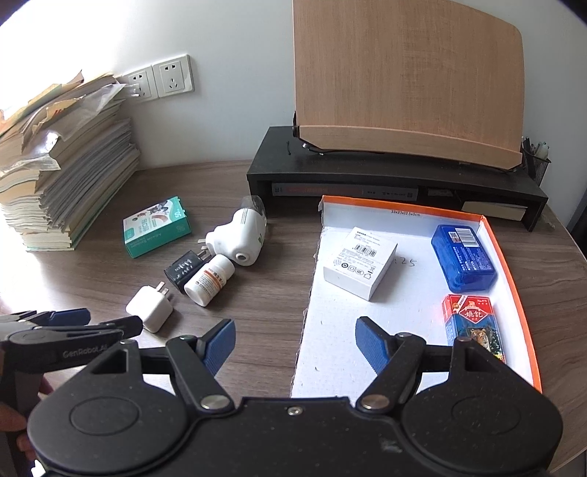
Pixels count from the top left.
Could you check which is nearer to the camera, the blue case at pixel column 463, row 257 or the black monitor riser at pixel column 367, row 176?
a: the blue case
b: the black monitor riser
a
How wide is the white box at pixel column 361, row 266, for grasping purposes?
a: 11.0 cm
b: 6.2 cm
c: 19.3 cm
b
What's the depth to the tilted wooden board at pixel column 403, row 73?
a: 30.8 cm
b: 44.7 cm
c: 65.1 cm
a
